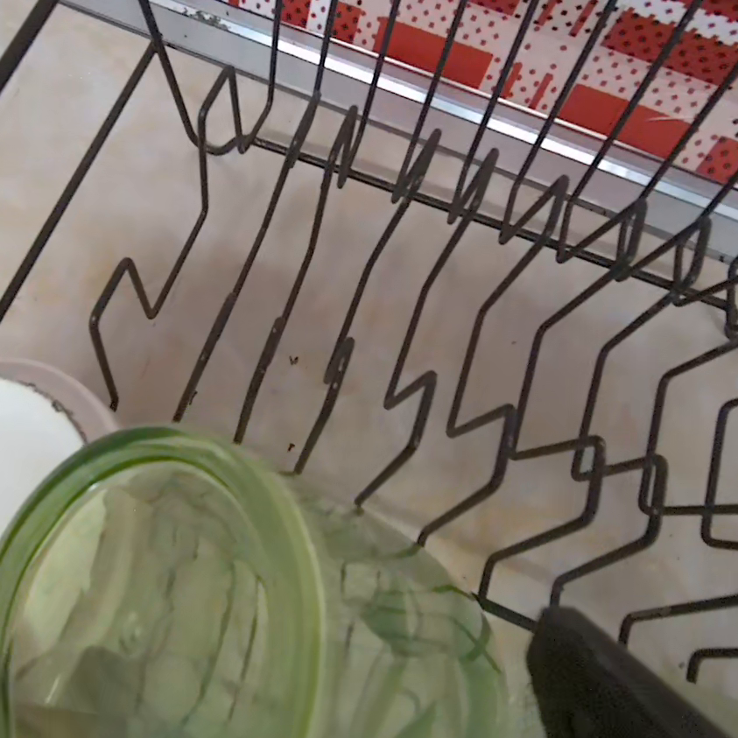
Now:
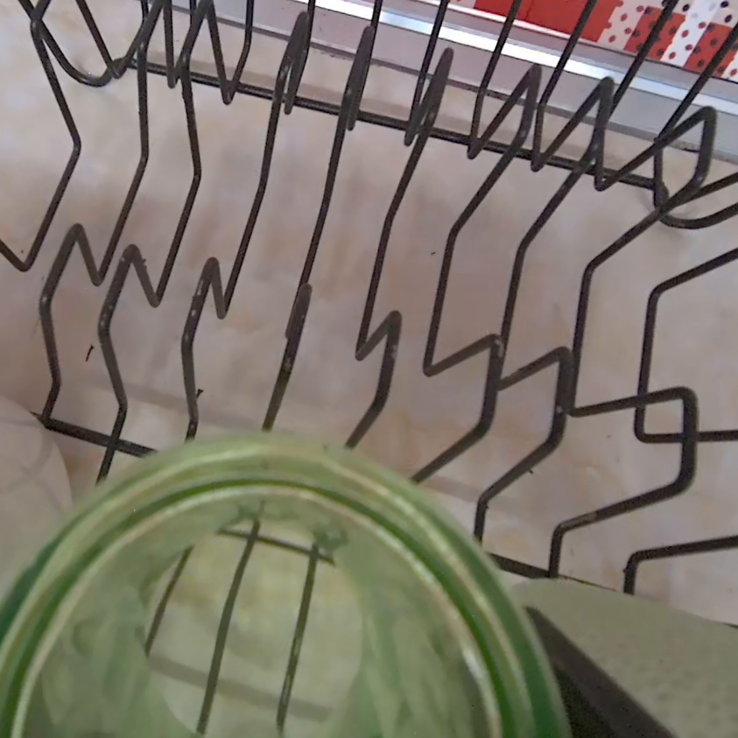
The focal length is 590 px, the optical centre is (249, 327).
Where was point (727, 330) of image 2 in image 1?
out of view
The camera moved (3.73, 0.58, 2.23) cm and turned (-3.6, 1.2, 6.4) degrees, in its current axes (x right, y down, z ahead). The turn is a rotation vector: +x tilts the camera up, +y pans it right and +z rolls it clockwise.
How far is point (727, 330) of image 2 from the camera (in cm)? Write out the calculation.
Same point in image 1: out of view, so can't triangulate
Estimated depth ≈ 24.2 cm
